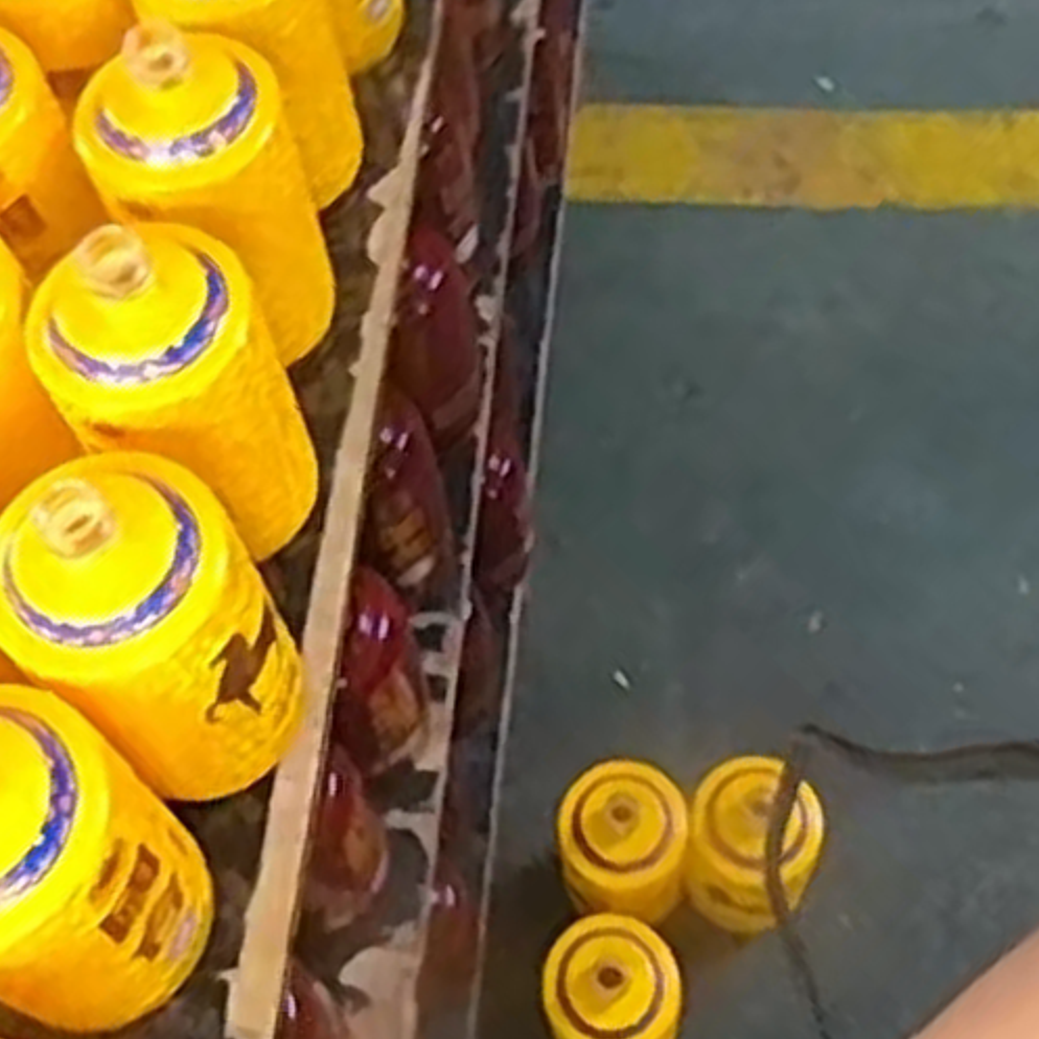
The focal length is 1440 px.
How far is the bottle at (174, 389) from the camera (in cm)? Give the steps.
Edge pixels: (89, 234), (284, 548)
True size ≈ 15.1 cm
Size in the image = sqrt((284 - 89)^2 + (548 - 234)^2) = 370 px
Depth = focal length * true size / size in the image = 1440 * 15.1 / 370 = 58.8 cm
